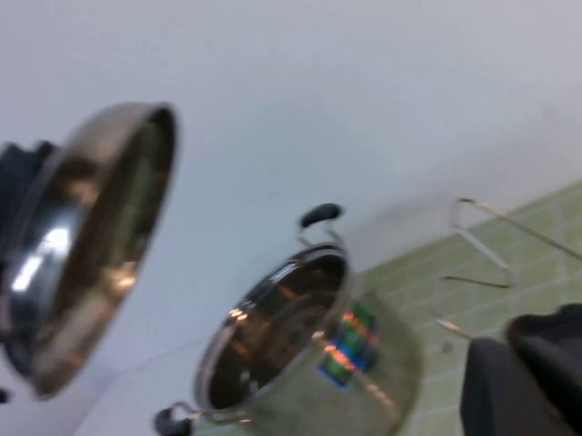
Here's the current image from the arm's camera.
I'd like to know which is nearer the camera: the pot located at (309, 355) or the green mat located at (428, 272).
the pot
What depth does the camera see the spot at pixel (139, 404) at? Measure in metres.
1.052 m
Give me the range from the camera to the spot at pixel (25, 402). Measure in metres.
1.276 m
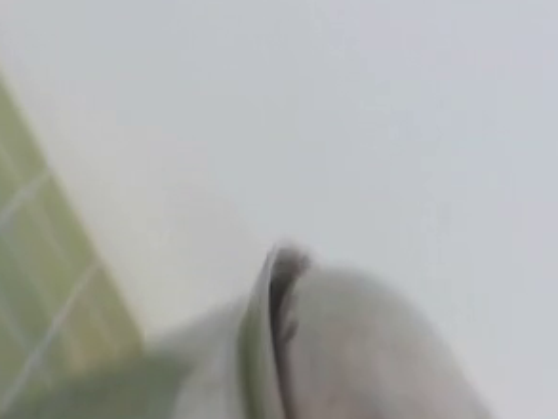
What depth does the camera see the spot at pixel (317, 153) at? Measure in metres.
0.577 m
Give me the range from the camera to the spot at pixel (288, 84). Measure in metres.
0.570 m
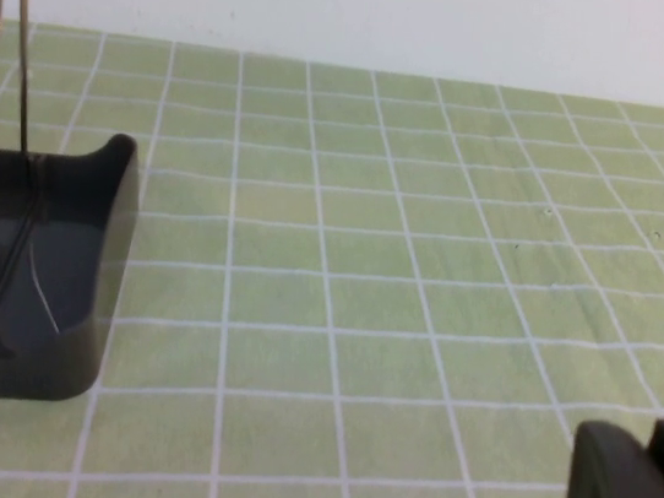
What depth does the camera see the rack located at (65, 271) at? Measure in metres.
0.472 m
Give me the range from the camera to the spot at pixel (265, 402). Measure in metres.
0.413 m
